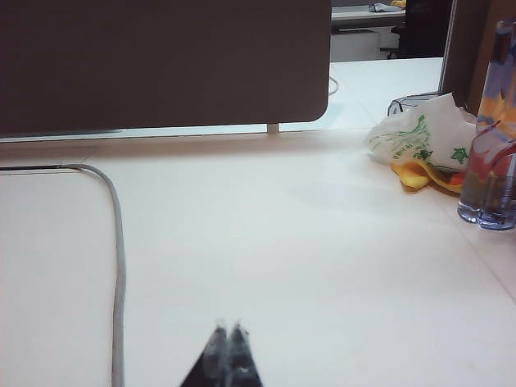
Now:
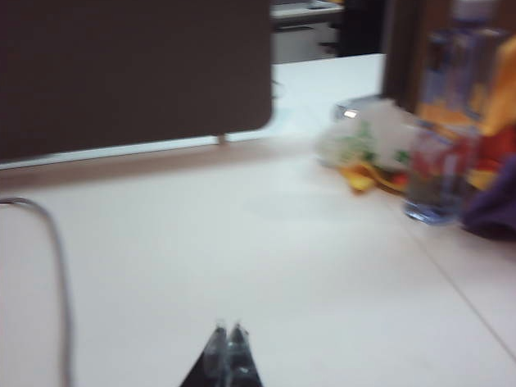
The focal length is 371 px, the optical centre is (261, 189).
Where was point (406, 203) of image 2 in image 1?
[460, 204]
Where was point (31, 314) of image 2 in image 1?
[88, 267]
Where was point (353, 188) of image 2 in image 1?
[404, 186]
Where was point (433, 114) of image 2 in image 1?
[496, 110]
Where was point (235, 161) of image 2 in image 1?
[285, 150]
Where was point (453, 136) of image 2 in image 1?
[515, 134]
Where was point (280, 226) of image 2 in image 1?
[325, 214]
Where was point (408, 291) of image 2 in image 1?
[453, 289]
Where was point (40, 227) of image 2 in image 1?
[100, 193]
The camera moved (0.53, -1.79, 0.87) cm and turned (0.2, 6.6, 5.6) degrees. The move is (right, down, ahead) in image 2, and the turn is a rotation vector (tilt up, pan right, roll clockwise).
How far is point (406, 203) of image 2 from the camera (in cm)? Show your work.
Match in image 1: (460, 204)
Lens distortion: small
Without the rotation = (460, 204) rotated by (-0.2, -6.6, -5.6) degrees = (409, 188)
Parallax in y = 188 - 203 = -15 px
Pixels from centre = 188 - 189 = -1 px
Depth = (focal length × move down - pixels from centre × move ahead) / parallax = (371 × (-1.79) - (-1) × 0.87) / (-15) = (-664.09 - (-0.87)) / (-15) = -663.22 / (-15) = 44.2 cm
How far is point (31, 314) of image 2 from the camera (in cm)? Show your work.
Match in image 1: (88, 267)
Lens distortion: small
Without the rotation = (88, 267) rotated by (-0.2, -6.6, -5.6) degrees = (42, 293)
Parallax in y = 293 - 314 = -21 px
Pixels from centre = 293 - 189 = 104 px
Depth = (focal length × move down - pixels from centre × move ahead) / parallax = (371 × (-1.79) - 104 × 0.87) / (-21) = (-664.09 - 90.48) / (-21) = -754.57 / (-21) = 35.9 cm
